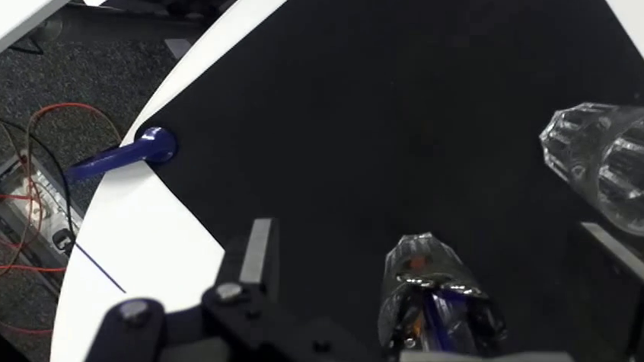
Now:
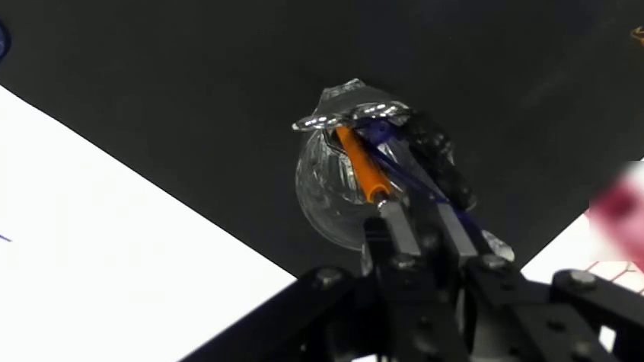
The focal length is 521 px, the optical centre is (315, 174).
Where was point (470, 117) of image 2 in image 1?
[507, 282]
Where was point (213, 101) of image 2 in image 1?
[310, 225]
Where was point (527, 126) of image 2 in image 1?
[551, 299]
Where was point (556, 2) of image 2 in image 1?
[590, 212]
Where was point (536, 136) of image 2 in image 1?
[558, 310]
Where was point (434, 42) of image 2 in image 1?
[489, 220]
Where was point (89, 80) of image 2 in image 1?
[224, 190]
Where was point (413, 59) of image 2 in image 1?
[470, 228]
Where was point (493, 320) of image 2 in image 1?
on the gripper
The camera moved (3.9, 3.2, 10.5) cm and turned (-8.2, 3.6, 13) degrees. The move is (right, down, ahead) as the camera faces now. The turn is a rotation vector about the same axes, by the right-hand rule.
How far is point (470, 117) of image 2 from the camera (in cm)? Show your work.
Match in image 1: (507, 282)
Lens distortion: small
Corrected for the turn = (507, 282) rotated by (8.2, -3.6, -13) degrees = (479, 165)
Disparity in y = 165 - 117 = 48 px
Pixels from centre = 165 - 174 = -9 px
Depth = (focal length · move down - pixels from centre · move ahead) / disparity = (521 · 3.2 - (-9) · 10.5) / 48 = (1667.2 - (-94.5)) / 48 = 1761.7 / 48 = 36.7 cm
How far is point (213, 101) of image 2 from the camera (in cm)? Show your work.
Match in image 1: (310, 225)
Lens distortion: small
Corrected for the turn = (310, 225) rotated by (8.2, -3.6, -13) degrees = (281, 154)
Disparity in x = 281 - 213 = 68 px
Pixels from centre = 281 - 315 = -34 px
Depth = (focal length · move right - pixels from centre · move ahead) / disparity = (521 · 3.9 - (-34) · 10.5) / 68 = (2031.9 - (-357)) / 68 = 2388.9 / 68 = 35.1 cm
